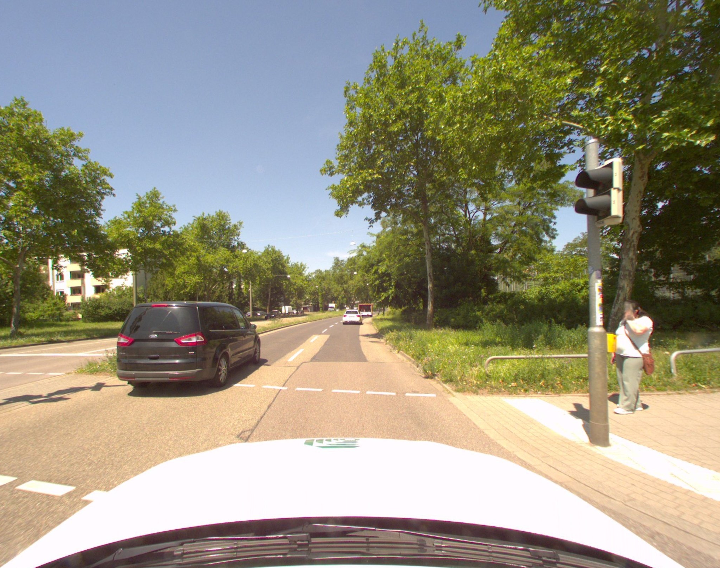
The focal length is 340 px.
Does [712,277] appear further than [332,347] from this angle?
Yes

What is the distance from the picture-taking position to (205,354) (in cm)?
556

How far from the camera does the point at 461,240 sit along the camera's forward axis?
27.4 m

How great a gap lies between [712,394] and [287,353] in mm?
9282

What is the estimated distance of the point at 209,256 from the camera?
4041 centimetres

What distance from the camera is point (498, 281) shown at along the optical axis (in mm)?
28502

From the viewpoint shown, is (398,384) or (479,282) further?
(479,282)

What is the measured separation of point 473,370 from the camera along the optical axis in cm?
637

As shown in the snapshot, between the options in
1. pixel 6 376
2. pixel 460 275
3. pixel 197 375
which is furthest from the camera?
pixel 460 275

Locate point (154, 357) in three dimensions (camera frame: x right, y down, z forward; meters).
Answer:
(-3.09, 1.08, 4.80)

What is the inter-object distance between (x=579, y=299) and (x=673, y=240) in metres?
4.10

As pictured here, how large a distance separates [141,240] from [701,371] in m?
34.4

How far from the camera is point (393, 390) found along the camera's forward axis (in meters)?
5.95

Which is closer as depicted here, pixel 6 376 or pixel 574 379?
pixel 574 379

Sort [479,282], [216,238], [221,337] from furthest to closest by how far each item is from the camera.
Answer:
[216,238] > [479,282] > [221,337]

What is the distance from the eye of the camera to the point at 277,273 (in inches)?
2601

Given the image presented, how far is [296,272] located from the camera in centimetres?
7788

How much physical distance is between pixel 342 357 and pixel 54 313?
54.9 metres

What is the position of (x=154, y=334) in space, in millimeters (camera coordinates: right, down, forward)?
(-3115, 761, 4881)

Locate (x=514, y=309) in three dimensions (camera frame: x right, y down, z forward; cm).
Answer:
(730, 128, 1718)

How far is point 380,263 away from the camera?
29688 millimetres

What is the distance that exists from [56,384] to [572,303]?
1695 centimetres

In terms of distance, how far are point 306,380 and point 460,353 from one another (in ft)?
12.0
